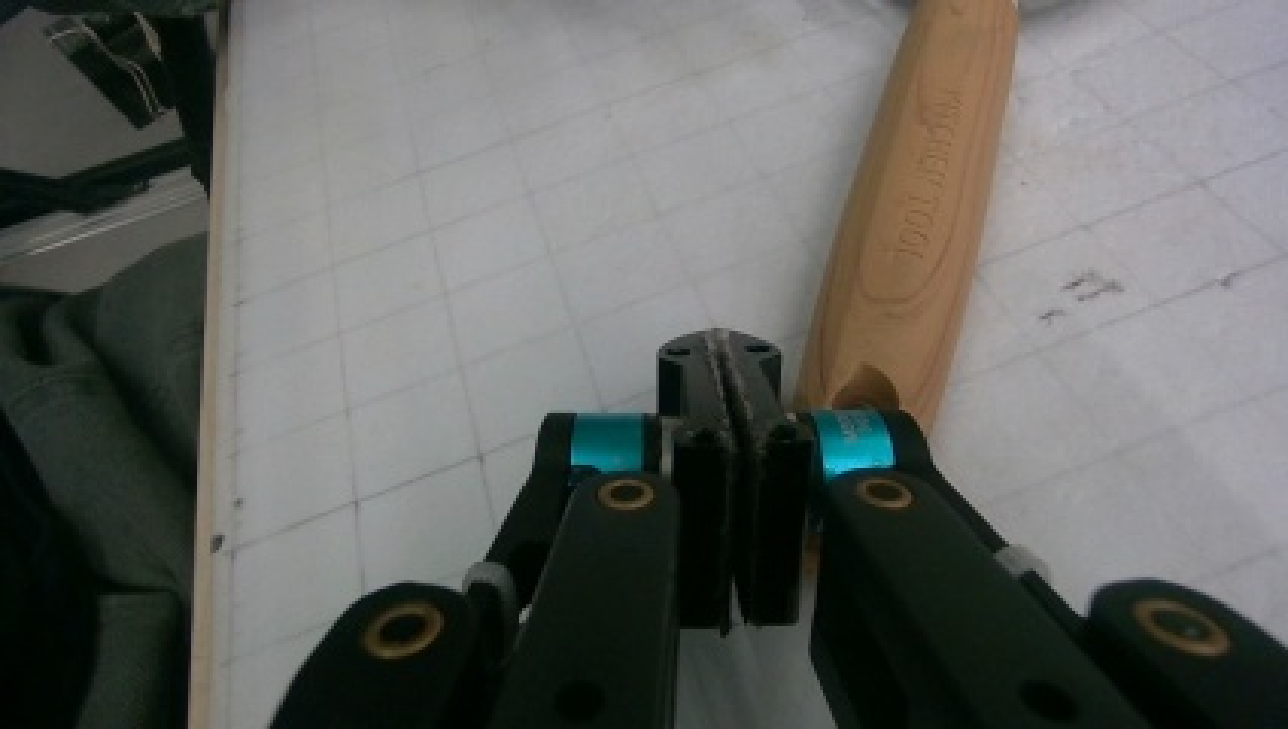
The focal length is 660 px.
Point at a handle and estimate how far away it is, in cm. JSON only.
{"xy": [918, 229], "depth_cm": 10.7}
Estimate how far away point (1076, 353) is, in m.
0.110
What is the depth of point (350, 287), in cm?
14.4
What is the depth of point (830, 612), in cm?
7.0
